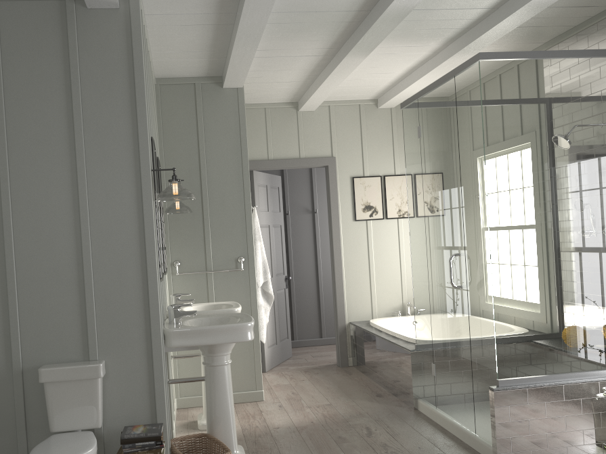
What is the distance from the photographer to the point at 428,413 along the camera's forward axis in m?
4.44

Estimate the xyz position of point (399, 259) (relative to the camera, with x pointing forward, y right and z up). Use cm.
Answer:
(643, 101, -35)

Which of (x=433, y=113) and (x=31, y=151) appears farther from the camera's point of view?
(x=433, y=113)

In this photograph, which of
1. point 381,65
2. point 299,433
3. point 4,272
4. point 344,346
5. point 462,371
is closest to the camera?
point 4,272

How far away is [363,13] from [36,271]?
2547 millimetres

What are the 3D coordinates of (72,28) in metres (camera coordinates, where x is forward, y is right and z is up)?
(3.16, -1.24, 1.07)

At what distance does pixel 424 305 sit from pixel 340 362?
2.02 m

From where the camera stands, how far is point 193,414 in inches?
187

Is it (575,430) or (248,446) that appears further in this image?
(248,446)

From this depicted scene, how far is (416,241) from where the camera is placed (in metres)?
4.56

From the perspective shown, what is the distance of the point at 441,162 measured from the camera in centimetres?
408

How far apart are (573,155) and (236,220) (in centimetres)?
260

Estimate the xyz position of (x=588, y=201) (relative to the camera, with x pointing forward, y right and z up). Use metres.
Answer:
(3.63, 1.65, 0.14)

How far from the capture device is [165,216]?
16.2ft

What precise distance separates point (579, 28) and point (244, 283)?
3167 millimetres

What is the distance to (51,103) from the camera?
3.14 metres

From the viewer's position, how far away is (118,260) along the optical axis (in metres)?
3.18

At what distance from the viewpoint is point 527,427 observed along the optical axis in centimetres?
347

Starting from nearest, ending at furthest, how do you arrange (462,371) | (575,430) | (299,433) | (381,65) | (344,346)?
(575,430) → (462,371) → (299,433) → (381,65) → (344,346)

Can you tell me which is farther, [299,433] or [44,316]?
[299,433]

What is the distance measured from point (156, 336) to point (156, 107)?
7.93 ft

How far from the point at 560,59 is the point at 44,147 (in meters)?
2.95

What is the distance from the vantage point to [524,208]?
3.55m
